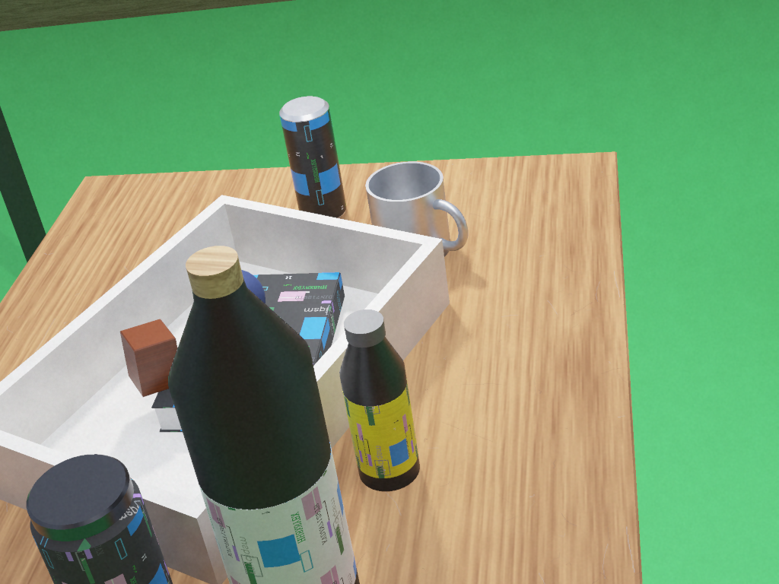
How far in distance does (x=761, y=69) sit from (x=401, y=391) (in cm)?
288.8

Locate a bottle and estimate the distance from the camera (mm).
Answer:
[378, 404], 864 mm

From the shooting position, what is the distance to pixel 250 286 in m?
1.037

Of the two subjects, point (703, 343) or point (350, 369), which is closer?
point (350, 369)

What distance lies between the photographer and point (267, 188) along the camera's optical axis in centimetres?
134.4

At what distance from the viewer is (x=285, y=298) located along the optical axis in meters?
1.099

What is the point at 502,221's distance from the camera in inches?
48.05

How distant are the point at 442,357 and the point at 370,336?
0.218 meters

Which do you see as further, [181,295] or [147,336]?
[181,295]

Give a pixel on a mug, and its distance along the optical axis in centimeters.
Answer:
[414,211], 112.9 centimeters

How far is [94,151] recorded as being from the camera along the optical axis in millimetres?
3549

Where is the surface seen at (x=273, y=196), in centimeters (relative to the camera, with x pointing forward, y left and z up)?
(132.6, 13.5, 11.1)

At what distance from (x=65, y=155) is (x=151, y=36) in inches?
35.38

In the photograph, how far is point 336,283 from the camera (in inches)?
43.69

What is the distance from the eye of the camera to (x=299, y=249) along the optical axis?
3.797 ft

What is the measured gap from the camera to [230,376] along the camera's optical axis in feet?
2.148

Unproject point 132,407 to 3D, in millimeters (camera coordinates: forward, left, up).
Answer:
(1039, 233, -105)

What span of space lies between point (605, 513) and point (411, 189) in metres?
0.455

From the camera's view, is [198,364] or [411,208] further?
[411,208]
